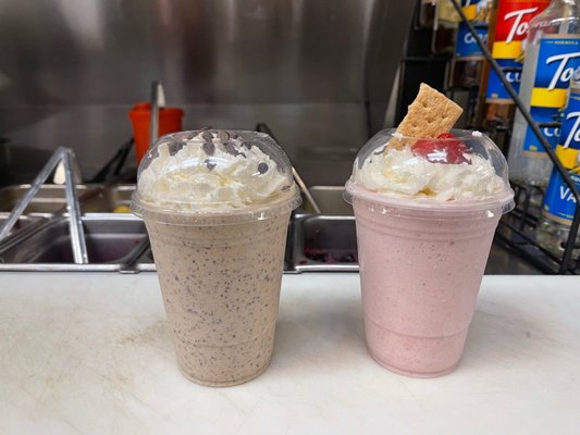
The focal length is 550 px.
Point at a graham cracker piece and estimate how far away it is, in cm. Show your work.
Location: (428, 116)
Edges: (389, 145), (451, 100)
Apparent size = sqrt((451 - 389)^2 + (145 - 100)^2) = 77 px
Real size ≈ 4.7 cm
Depth = focal length * real size / apparent size = 550 * 4.7 / 77 = 33.6 cm
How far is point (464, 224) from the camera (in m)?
0.31
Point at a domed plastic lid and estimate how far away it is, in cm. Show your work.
Location: (432, 171)
Edges: (354, 169), (506, 175)
Apparent size = sqrt((506 - 354)^2 + (175 - 169)^2) = 152 px
Real size ≈ 8.9 cm
Depth = focal length * real size / apparent size = 550 * 8.9 / 152 = 32.2 cm
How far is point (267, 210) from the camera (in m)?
0.31
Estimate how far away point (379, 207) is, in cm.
32.0
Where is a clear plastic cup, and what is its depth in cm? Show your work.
Location: (219, 246)
Edges: (212, 131), (225, 385)
Apparent size = sqrt((225 - 212)^2 + (385 - 131)^2) = 254 px
Real size ≈ 14.8 cm
Depth = focal length * real size / apparent size = 550 * 14.8 / 254 = 32.0 cm
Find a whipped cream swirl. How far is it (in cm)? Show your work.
Location: (210, 173)
Edges: (139, 174), (285, 174)
Apparent size = 285 - 139 = 146 px
Real size ≈ 8.3 cm
Depth = focal length * real size / apparent size = 550 * 8.3 / 146 = 31.3 cm
